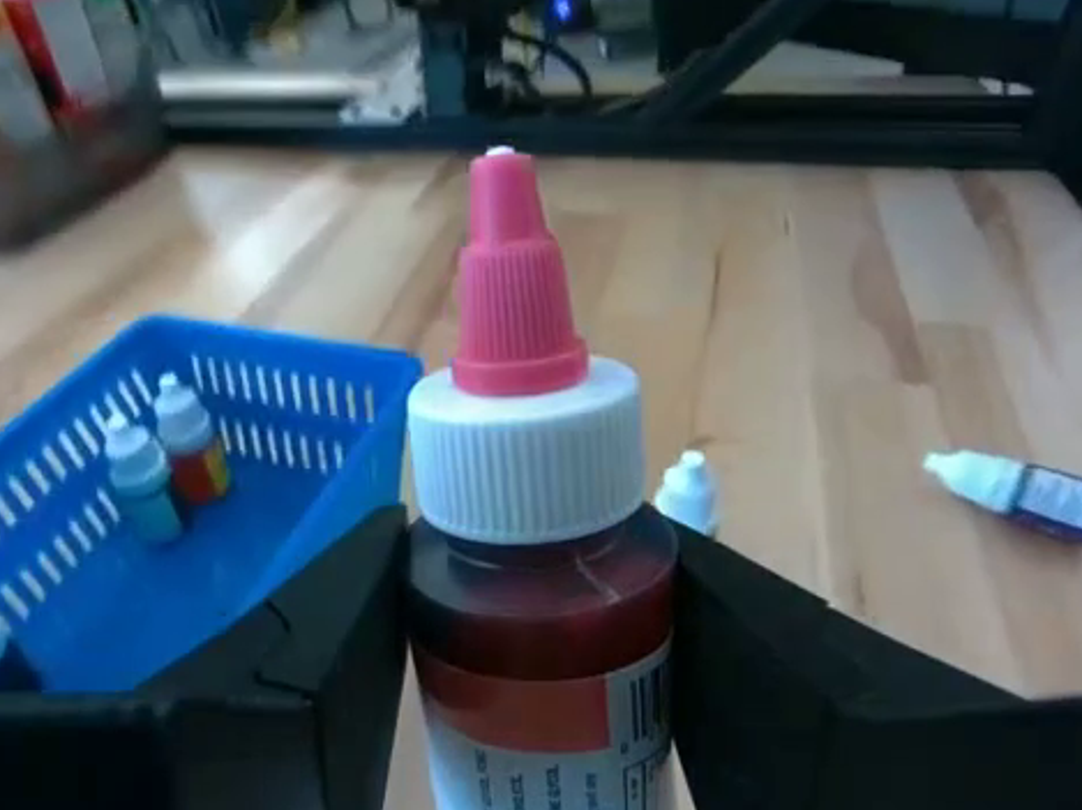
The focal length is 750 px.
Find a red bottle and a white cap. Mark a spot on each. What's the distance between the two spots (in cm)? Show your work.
Red bottle: at (543, 543), depth ≈ 7.9 cm
White cap: at (527, 460), depth ≈ 7.6 cm
Offset across the image ≈ 0.9 cm
Depth offset = 7.9 − 7.6 = 0.3 cm
Distance = √(offset across the image² + depth offset²) = √(0.9² + 0.3²) = 0.9 cm
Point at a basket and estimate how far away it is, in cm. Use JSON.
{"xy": [111, 603], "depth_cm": 24.0}
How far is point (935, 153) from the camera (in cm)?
44.3
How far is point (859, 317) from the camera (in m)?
0.335
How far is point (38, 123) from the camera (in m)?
0.466
